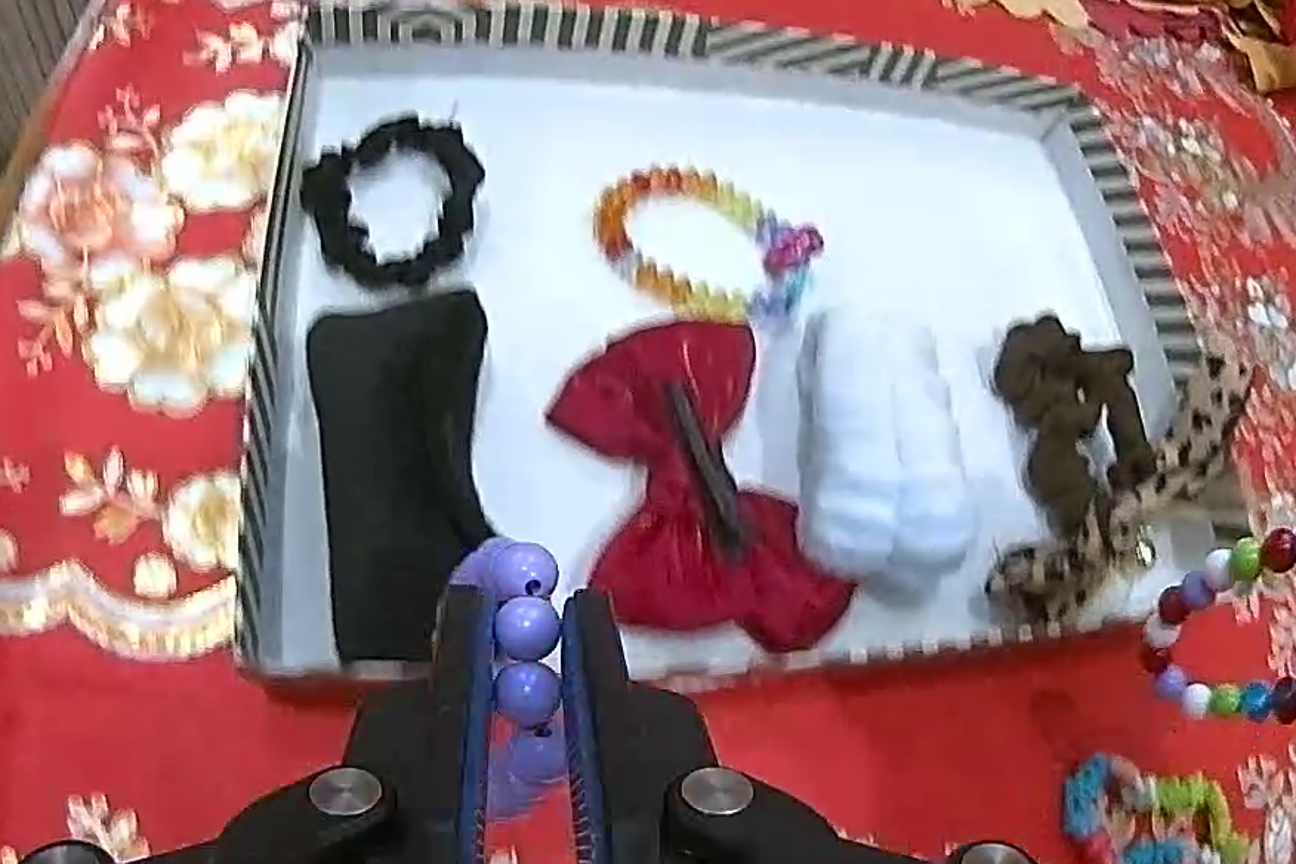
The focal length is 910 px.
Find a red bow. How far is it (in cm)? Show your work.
Pixel: (681, 472)
Edges: (624, 336), (740, 629)
Apparent size = √((740 - 624)² + (629 - 336)²) = 315 px
Physical size ≈ 9.2 cm
Depth = focal length · physical size / apparent size = 910 · 9.2 / 315 = 26.6 cm
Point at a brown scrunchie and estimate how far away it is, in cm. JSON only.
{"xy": [1065, 398], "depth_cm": 27.7}
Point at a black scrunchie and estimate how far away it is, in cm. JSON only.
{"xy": [392, 198], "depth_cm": 30.5}
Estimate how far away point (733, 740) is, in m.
0.240
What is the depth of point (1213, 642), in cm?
26.5
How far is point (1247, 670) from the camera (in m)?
0.261
